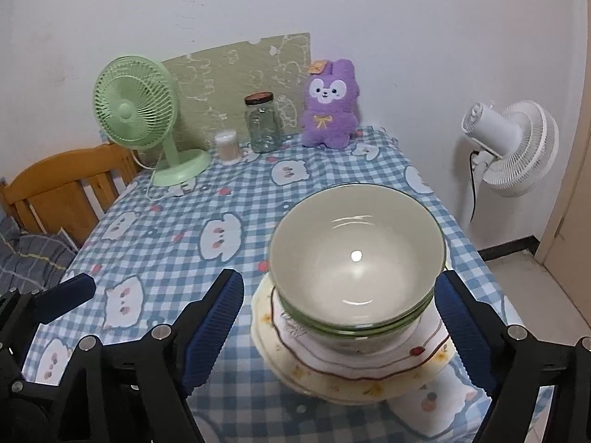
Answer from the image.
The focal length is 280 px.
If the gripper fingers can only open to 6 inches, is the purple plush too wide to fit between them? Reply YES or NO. NO
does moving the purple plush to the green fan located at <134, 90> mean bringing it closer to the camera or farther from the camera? closer
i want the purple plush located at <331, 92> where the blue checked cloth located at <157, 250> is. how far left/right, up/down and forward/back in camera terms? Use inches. left by 11.2 inches, then down by 13.1 inches, then back by 9.2 inches
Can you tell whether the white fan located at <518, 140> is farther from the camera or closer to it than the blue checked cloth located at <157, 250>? farther
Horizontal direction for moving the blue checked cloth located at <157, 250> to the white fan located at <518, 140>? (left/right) right
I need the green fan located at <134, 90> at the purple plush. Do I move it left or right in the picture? right
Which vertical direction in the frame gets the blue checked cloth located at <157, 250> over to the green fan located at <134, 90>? up
